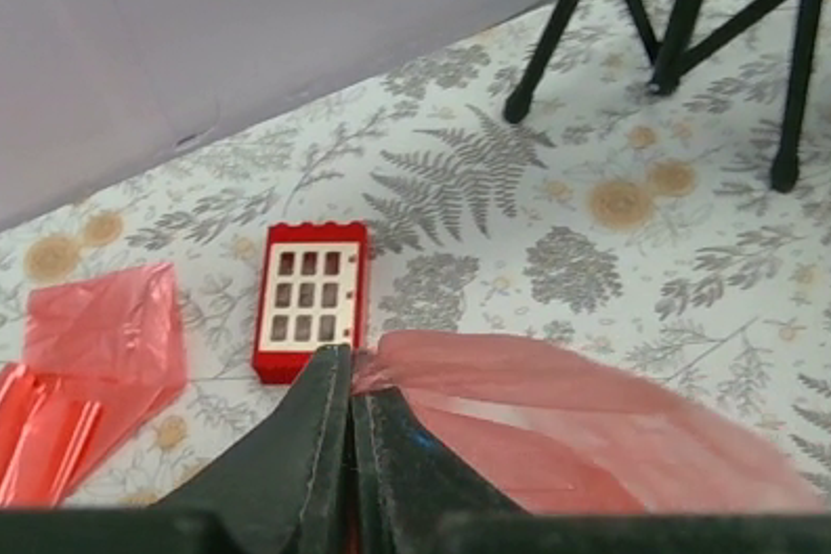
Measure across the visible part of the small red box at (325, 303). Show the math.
Actual span ≈ 6.6 cm
Edges: (258, 298), (366, 307)
Span in pixels = sqrt((366 - 258)^2 + (307 - 298)^2) = 108 px
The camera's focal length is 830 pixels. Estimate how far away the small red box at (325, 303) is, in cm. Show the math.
Depth = focal length * actual span / span in pixels = 830 * 6.6 / 108 = 50.7 cm
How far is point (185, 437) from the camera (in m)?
0.499
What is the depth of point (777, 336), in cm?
48.4
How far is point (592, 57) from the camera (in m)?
0.601
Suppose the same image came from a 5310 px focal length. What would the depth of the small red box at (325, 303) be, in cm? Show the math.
Depth = focal length * actual span / span in pixels = 5310 * 6.6 / 108 = 324.5 cm
